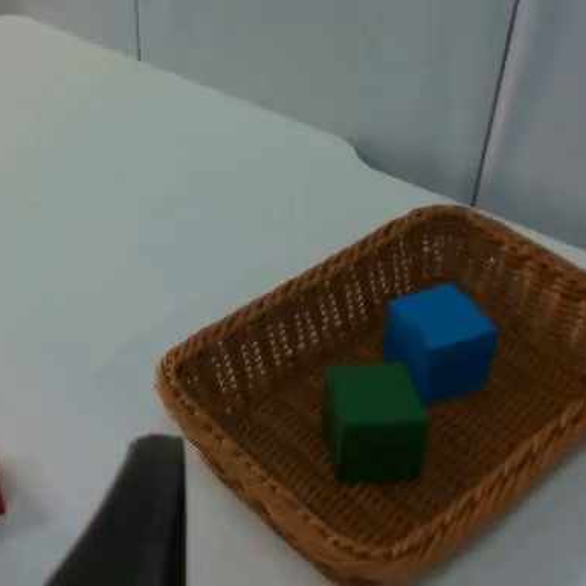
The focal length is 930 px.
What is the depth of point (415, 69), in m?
0.806
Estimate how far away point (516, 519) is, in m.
0.552
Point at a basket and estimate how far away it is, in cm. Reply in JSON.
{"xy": [240, 386], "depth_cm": 60.7}
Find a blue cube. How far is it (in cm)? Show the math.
Location: (437, 333)
Endpoints: (386, 358), (495, 327)
Apparent size = √((495 - 386)² + (358 - 327)²) = 113 px
Physical size ≈ 7.4 cm
Depth = focal length × physical size / apparent size = 930 × 7.4 / 113 = 60.9 cm
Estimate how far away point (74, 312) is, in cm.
70.4
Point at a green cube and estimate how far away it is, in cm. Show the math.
Location: (376, 421)
Endpoints: (372, 365), (377, 481)
Apparent size = √((377 - 372)² + (481 - 365)²) = 116 px
Physical size ≈ 6.8 cm
Depth = focal length × physical size / apparent size = 930 × 6.8 / 116 = 54.5 cm
